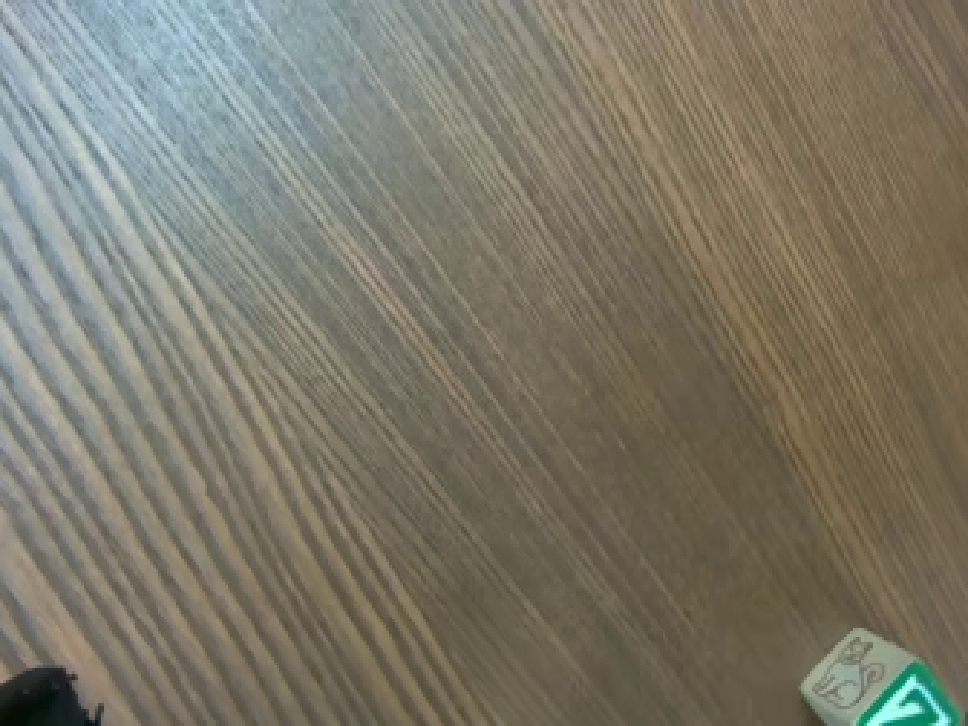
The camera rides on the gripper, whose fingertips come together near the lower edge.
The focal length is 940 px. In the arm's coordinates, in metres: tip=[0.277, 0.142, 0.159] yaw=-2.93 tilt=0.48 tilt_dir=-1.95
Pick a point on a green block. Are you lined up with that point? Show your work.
Green block: at (911, 718)
Where the gripper would land: (370, 470)
Gap right in the image ≈ 0.161 m
Gap up in the image ≈ -0.079 m
Image right, in the arm's axes = (cos(yaw), sin(yaw)) = (cos(-2.93), sin(-2.93)) = (-0.978, -0.210)
Image up, in the arm's axes = (-sin(yaw), cos(yaw)) = (0.210, -0.978)
Move = gap right × image right + gap up × image up = 0.161 × (-0.978, -0.210) + (-0.079) × (0.210, -0.978) = (-0.174, 0.043) m
New position = tip + move = (0.277, 0.142) + (-0.174, 0.043) = (0.103, 0.185) m
Distance to move = √((-0.174)² + 0.043²) = 0.179 m
Lined up (within 0.02 m)? 0.179 ≥ 0.02, so no
